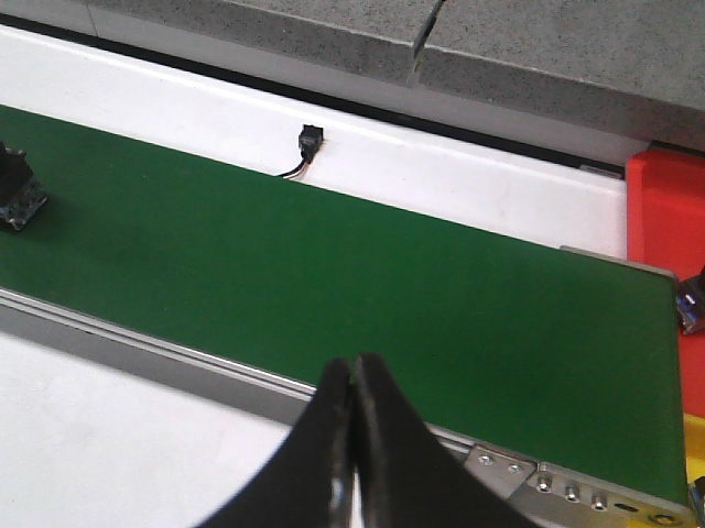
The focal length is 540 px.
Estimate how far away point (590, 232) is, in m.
0.475
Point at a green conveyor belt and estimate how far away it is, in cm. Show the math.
Location: (530, 349)
Endpoints: (50, 194), (679, 392)
Apparent size = √((679 − 50)² + (392 − 194)²) = 659 px
Actual size ≈ 42.2 cm
Distance from the camera = focal length × actual size ÷ apparent size = 540 × 42.2 ÷ 659 = 34.6 cm
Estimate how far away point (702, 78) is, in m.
0.463
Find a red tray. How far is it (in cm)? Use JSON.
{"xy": [664, 180], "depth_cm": 49.8}
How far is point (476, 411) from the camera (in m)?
0.300
